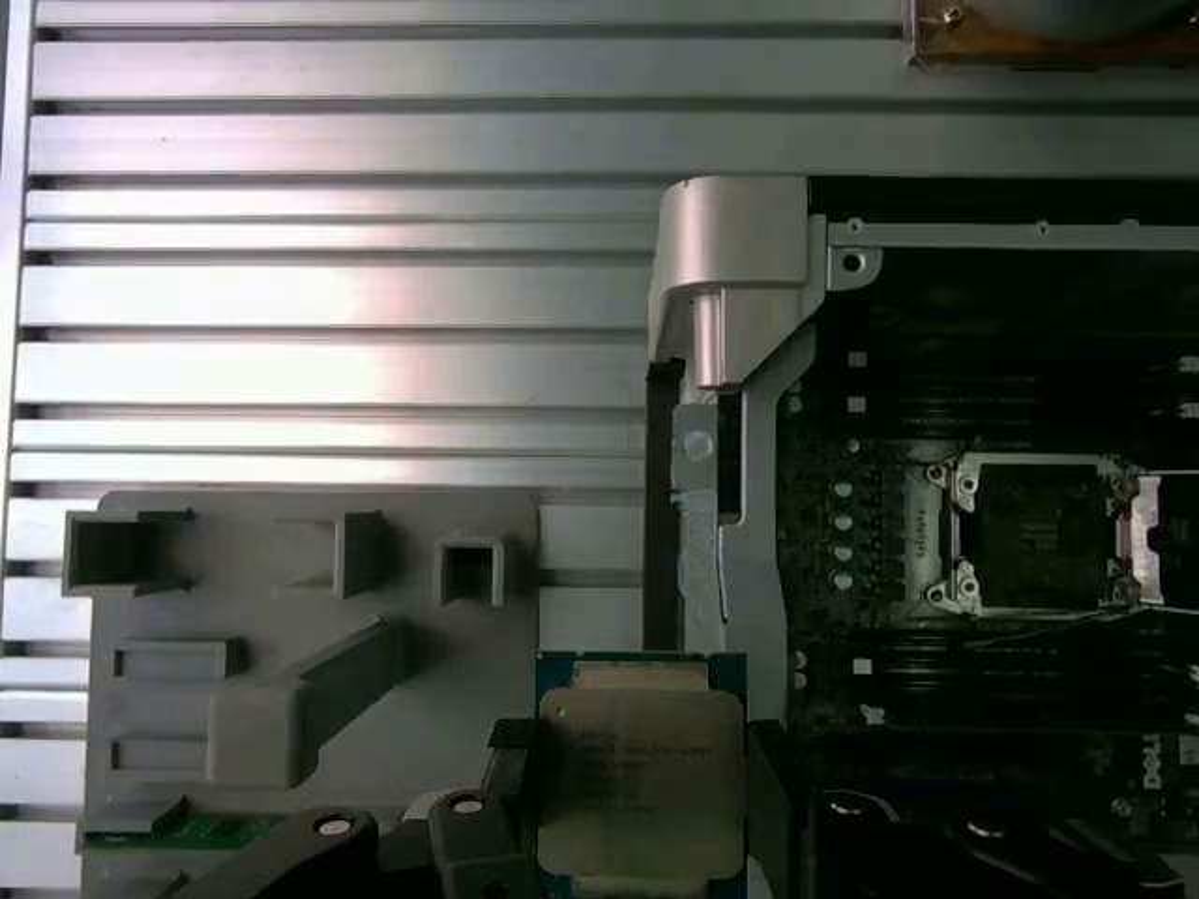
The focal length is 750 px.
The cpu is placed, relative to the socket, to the left in this shot.
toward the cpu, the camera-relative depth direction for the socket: closer
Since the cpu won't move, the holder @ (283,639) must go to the right in the image to meet it.
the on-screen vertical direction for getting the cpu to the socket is up
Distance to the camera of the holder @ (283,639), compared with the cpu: farther.
